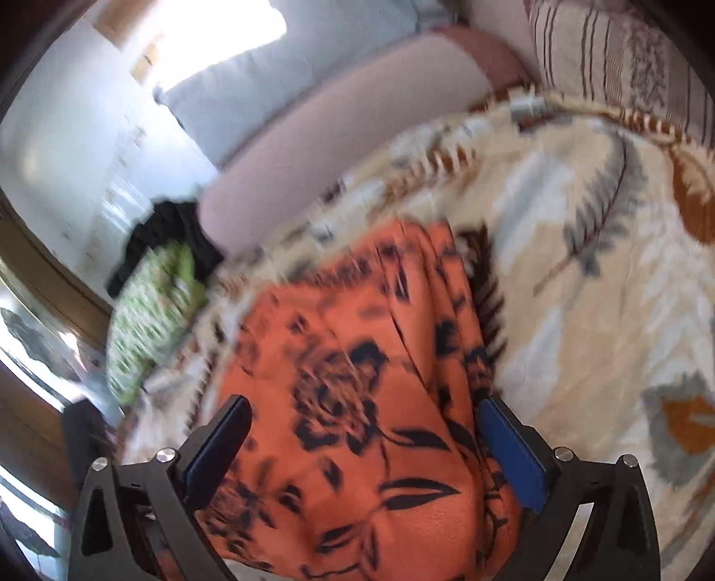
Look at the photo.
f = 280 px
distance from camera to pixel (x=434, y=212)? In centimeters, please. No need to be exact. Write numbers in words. twenty-five centimetres
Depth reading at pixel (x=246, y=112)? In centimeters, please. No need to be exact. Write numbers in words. forty-two centimetres
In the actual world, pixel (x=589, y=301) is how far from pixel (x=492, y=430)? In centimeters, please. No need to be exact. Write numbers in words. ten centimetres
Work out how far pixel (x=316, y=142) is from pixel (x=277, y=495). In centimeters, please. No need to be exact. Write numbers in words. forty-six centimetres
